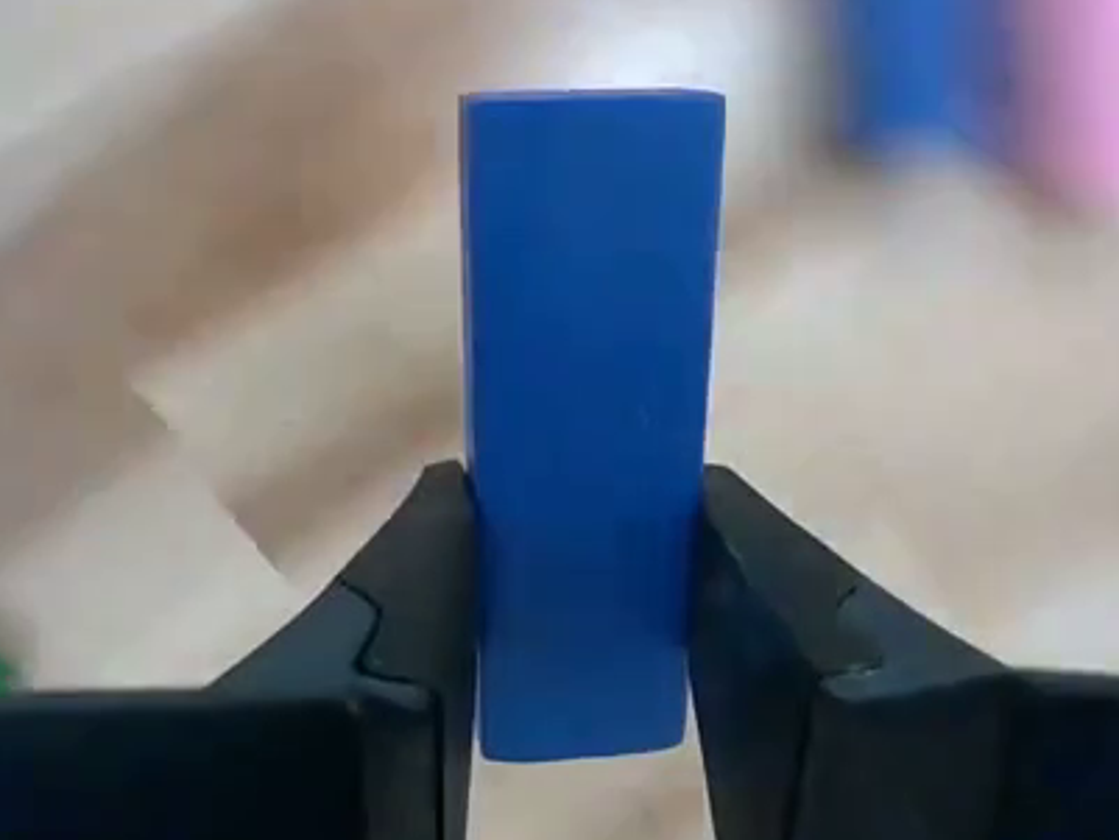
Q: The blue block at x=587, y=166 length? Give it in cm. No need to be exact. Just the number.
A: 7
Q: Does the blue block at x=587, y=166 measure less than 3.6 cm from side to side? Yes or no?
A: Yes.
